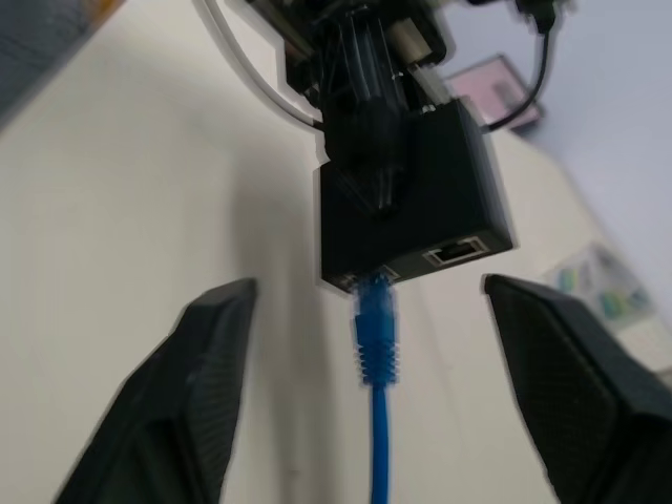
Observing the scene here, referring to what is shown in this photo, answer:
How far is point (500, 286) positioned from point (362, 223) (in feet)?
0.155

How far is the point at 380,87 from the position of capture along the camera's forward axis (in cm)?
13.0

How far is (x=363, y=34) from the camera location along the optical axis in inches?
5.36

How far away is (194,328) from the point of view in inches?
2.80

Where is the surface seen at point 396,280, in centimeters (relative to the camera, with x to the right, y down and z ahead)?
(2.1, 0.9, 13.3)

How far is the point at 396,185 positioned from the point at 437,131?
2.0cm

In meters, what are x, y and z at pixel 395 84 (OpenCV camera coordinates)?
(0.021, -0.055, 0.135)

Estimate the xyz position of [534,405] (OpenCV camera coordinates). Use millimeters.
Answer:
(39, 29, 77)

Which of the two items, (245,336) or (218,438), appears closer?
(218,438)

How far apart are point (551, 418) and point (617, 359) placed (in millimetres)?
16

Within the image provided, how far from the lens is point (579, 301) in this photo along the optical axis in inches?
3.11

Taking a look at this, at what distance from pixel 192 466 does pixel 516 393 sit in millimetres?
64

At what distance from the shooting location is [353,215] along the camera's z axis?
0.445ft

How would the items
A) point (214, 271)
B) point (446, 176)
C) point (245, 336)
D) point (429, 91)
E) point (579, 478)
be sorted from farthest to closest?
point (214, 271) > point (429, 91) > point (446, 176) > point (245, 336) > point (579, 478)

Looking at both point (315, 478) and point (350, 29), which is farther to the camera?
point (315, 478)

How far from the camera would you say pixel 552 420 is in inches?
2.82

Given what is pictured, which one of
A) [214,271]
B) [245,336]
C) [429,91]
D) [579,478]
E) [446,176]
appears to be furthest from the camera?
[214,271]

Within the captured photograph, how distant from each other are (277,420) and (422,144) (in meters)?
0.145

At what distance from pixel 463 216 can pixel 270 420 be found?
13.9 cm

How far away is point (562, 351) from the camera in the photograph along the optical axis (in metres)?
0.069

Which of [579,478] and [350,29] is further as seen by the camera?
[350,29]

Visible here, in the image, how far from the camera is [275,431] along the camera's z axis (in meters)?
0.194

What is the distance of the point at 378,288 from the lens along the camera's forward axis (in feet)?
0.427
